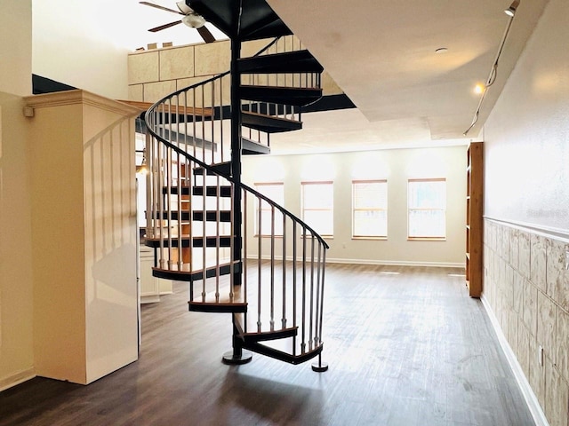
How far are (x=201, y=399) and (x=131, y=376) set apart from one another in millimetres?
776

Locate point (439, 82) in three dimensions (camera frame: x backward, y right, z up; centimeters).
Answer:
(-357, 139, 117)

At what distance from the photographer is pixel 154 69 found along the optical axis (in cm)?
664

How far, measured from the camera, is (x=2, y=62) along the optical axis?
3082mm

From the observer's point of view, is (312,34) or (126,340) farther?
(126,340)

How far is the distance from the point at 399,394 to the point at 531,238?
4.72ft

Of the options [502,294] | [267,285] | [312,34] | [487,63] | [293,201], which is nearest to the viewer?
[312,34]

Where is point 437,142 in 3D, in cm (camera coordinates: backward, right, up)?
(-846, 325, 150)

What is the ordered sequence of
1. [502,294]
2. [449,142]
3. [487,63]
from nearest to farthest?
[487,63] → [502,294] → [449,142]

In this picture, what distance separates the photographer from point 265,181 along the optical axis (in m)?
10.6

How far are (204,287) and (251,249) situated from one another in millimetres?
7728

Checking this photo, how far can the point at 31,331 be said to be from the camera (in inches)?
128

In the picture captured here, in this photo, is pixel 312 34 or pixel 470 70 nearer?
pixel 312 34

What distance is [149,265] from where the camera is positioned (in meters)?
5.61

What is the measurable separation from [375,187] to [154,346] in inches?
272

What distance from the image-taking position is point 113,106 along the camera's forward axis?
3.35 metres

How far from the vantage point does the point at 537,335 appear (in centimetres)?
261

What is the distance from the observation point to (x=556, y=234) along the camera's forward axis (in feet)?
7.06

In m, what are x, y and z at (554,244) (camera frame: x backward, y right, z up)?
(-2.17, 1.47, -0.17)

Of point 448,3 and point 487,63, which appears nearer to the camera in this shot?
point 448,3

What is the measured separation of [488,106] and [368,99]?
166 cm

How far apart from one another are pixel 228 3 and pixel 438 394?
3.54 m

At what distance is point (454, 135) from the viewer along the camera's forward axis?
6.76m
